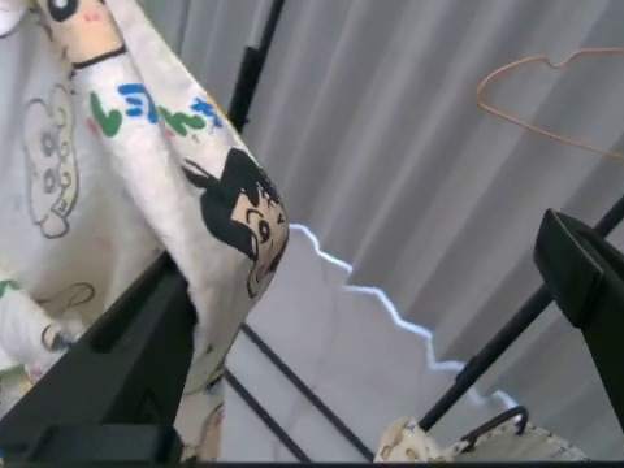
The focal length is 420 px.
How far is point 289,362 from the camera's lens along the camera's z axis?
1.206 metres

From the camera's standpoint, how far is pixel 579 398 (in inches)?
46.61

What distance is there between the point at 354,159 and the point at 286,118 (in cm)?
33.0

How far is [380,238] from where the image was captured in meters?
1.475

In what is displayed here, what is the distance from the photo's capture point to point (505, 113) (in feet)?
3.723

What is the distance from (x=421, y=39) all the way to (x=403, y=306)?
879 millimetres

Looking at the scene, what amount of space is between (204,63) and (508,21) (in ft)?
3.822

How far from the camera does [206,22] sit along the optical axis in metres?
1.663

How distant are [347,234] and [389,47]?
66.0 centimetres

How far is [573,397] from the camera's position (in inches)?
46.94

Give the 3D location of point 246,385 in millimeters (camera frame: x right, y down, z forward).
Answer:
(-169, 389, 1097)

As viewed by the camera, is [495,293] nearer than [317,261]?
Yes

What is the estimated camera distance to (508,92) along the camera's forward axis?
43.90 inches

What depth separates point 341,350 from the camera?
1306mm

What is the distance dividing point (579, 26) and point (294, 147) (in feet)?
3.229

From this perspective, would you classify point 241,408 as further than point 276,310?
No

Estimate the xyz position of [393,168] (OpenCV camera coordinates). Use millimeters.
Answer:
(269, -220, 1394)

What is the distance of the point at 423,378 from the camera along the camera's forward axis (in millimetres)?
1324

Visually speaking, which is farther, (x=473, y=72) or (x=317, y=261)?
(x=317, y=261)

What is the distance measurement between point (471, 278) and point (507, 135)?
45.6 centimetres

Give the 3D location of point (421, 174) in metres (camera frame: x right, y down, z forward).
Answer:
(0.350, -0.191, 1.331)
